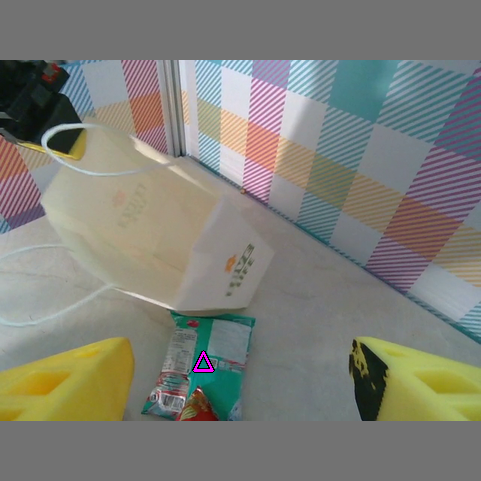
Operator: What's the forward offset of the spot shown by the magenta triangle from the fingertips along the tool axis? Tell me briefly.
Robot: Approx. 21.7cm.
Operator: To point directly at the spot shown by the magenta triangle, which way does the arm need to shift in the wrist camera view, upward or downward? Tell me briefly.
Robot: Looks like down.
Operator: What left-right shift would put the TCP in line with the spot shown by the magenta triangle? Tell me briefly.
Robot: Looks like 4.8cm to the left.
